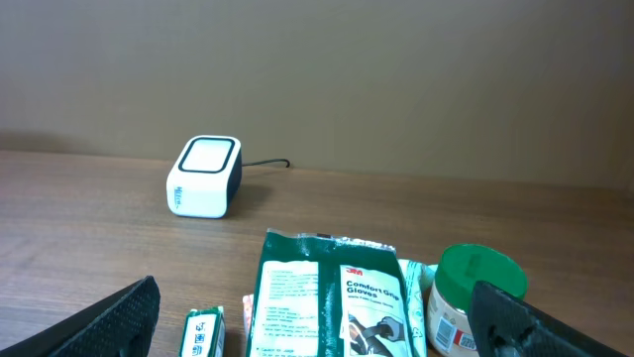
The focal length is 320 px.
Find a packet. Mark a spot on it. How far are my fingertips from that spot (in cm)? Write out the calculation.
Where the fingertips would meet: at (313, 295), depth ≈ 9.5 cm
Packet: at (331, 303), depth ≈ 26.2 cm
Forward = object depth − fingertip depth = 26.2 − 9.5 = 16.7 cm
Right of the fingertips ≈ 1.4 cm
Down from the fingertips ≈ 6.8 cm
Total distance = √(forward² + right² + down²) = √(16.7² + 1.4² + 6.8²) = 18.1 cm
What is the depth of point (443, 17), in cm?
50.5
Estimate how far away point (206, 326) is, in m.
0.27
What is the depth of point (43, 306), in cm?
31.7
